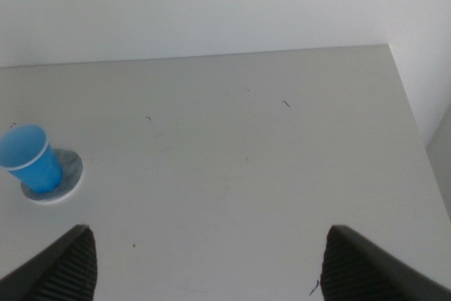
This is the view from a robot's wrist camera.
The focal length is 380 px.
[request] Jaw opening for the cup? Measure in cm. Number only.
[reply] 5.9
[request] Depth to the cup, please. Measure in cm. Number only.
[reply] 45.7
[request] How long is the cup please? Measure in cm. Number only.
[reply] 9.0
